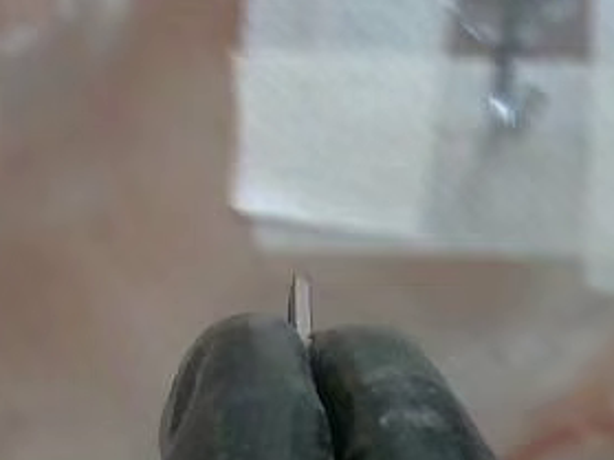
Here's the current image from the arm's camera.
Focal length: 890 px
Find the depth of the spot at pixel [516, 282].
Approximately 17.7 cm.
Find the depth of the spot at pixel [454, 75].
Approximately 16.6 cm.
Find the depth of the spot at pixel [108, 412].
Approximately 17.2 cm.
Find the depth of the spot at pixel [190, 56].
Approximately 15.9 cm.
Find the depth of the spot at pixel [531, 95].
Approximately 16.9 cm.
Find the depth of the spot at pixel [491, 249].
Approximately 17.5 cm.
